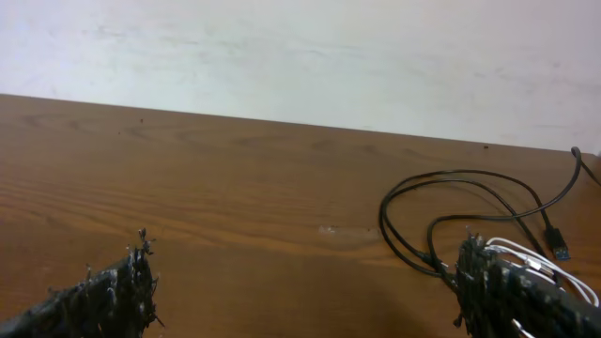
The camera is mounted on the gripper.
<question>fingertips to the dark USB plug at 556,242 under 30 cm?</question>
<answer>no</answer>
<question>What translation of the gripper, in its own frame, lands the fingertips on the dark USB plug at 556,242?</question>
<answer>right: 30.1 cm / down: 15.5 cm / forward: 21.5 cm</answer>
